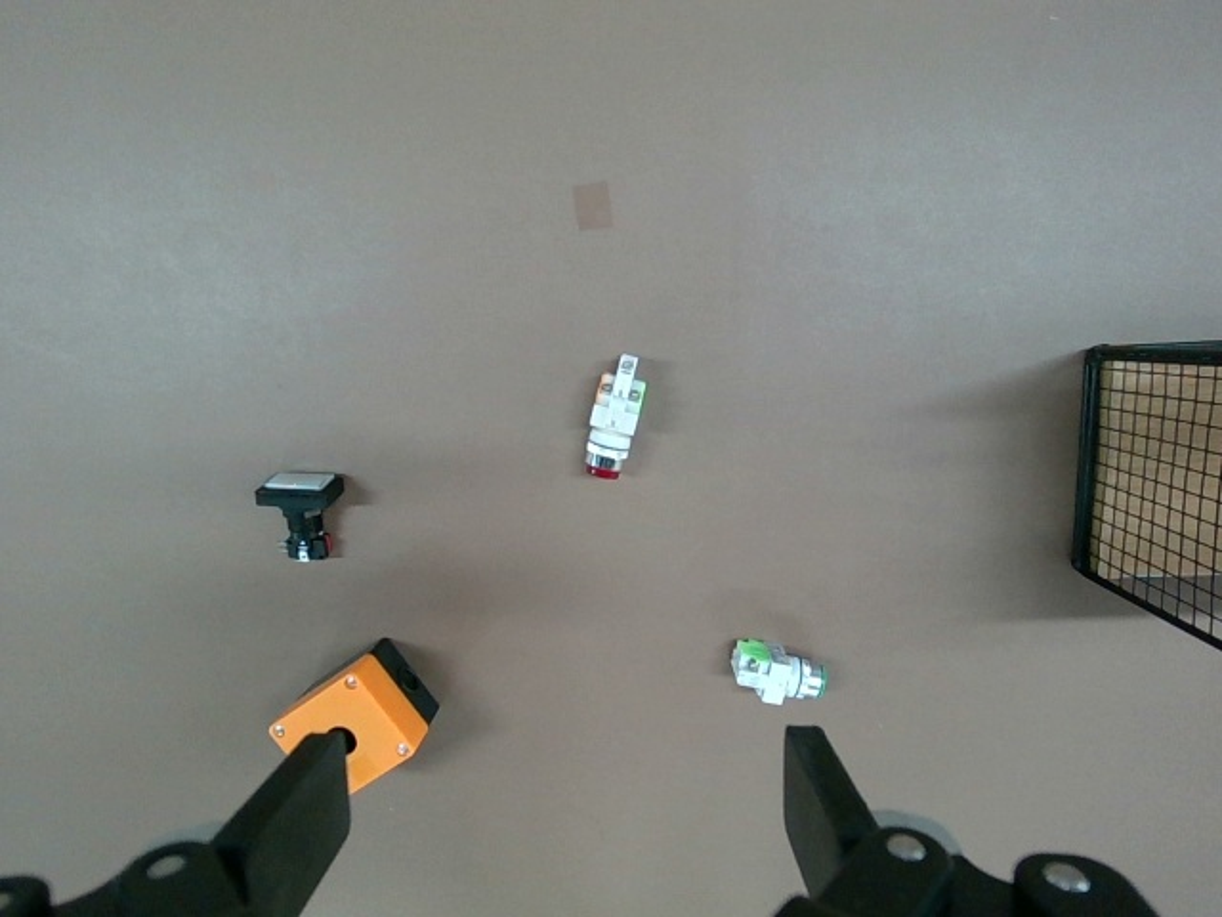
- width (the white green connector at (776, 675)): 3.9 cm.
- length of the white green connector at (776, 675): 6.8 cm.
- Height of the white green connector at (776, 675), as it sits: 3.7 cm.
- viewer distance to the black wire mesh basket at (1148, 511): 48.7 cm.
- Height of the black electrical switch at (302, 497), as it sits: 3.6 cm.
